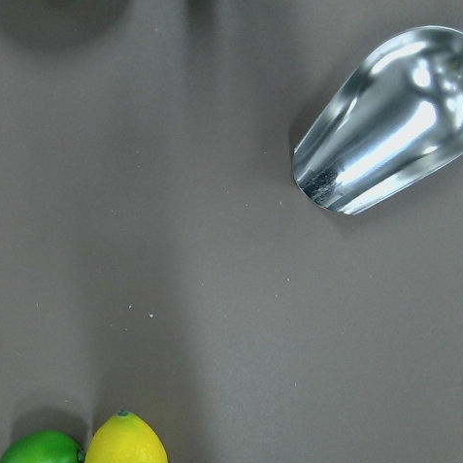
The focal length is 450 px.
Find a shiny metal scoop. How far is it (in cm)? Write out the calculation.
Location: (400, 120)
Opposite edges: (358, 68), (426, 175)
Span in the image = sqrt((426 - 358)**2 + (175 - 68)**2) = 127 px
Physical span ~ 9.3 cm
Distance = focal length * physical span / span in the image = 450 * 9.3 / 127 = 33.0 cm
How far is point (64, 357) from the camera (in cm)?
39.1
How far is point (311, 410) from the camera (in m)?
0.37
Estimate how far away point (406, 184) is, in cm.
33.5
